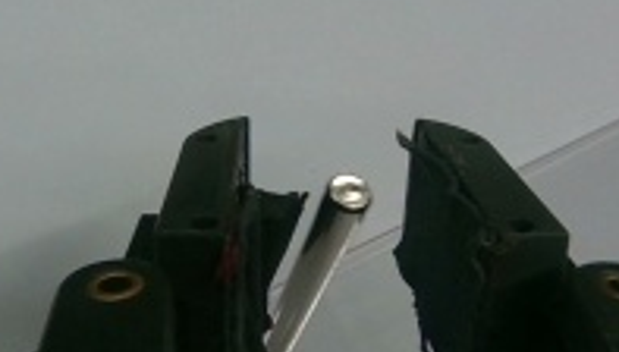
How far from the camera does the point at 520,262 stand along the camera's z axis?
0.250 ft

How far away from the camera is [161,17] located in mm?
196

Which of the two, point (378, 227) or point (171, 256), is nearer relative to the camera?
point (171, 256)

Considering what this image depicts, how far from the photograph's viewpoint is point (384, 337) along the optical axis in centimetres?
15.5

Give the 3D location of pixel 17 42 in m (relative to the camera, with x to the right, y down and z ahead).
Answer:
(-0.079, -0.036, 0.178)

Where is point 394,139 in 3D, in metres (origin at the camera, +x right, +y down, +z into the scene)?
(0.023, -0.010, 0.191)

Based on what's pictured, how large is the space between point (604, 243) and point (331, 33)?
98 mm

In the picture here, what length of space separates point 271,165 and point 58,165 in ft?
0.173

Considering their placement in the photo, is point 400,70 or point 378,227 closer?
point 378,227

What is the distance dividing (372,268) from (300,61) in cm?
6.8

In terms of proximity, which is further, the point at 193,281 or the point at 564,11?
the point at 564,11

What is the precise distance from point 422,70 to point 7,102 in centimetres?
11.9

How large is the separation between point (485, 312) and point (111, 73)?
132 millimetres

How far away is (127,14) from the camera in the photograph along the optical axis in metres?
0.194

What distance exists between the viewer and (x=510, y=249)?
7.6cm

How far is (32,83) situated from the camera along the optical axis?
17.1cm

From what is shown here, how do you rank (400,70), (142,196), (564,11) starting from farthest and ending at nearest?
(564,11)
(400,70)
(142,196)

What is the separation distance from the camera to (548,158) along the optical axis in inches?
7.94

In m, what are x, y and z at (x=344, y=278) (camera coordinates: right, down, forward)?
(0.008, 0.024, 0.161)

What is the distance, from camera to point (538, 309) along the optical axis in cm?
7.9

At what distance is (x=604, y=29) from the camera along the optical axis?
0.247 meters

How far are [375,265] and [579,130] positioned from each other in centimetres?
8.8

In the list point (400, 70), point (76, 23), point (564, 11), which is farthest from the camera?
point (564, 11)
